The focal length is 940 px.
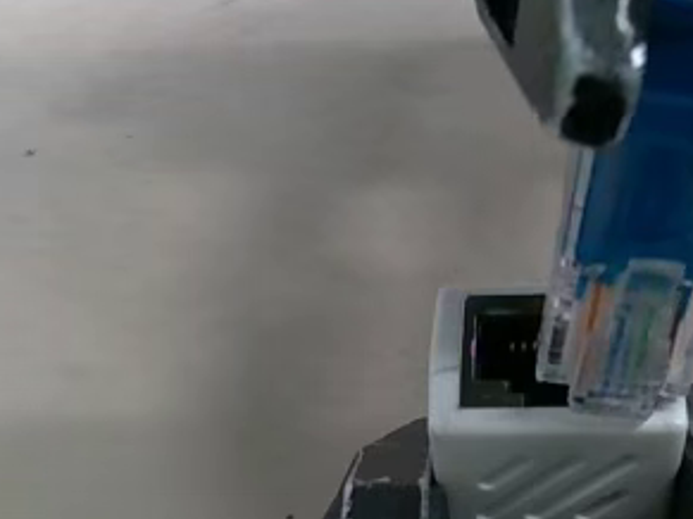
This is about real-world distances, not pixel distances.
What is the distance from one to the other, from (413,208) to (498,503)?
0.07 metres

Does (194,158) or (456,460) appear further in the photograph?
(194,158)

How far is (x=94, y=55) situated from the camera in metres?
0.19

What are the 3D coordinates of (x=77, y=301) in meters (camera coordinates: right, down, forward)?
(-0.036, 0.006, 0.134)

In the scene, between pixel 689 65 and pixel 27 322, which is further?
pixel 27 322

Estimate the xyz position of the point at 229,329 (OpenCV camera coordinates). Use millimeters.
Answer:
(-15, 10, 127)

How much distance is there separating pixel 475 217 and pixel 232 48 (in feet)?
0.22

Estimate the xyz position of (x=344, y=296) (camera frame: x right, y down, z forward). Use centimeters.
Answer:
(0.0, 0.5, 13.1)

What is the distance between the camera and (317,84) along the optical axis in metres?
0.17

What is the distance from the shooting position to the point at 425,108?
166 mm

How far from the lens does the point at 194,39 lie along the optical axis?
0.621ft

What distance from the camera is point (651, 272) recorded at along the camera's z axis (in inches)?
2.56

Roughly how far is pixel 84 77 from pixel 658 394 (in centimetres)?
13.6

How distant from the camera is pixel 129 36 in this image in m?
0.19

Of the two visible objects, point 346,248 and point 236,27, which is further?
point 236,27

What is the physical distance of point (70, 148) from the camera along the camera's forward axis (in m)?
0.16

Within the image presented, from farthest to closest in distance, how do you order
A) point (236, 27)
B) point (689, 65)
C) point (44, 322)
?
point (236, 27) → point (44, 322) → point (689, 65)

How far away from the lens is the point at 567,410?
0.08m

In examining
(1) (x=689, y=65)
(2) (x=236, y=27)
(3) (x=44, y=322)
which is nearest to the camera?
(1) (x=689, y=65)

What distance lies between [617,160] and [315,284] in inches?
2.96

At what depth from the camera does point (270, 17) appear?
0.20 meters

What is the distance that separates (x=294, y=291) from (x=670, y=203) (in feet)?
0.25

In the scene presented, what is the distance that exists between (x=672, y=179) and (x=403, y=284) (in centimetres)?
7.2
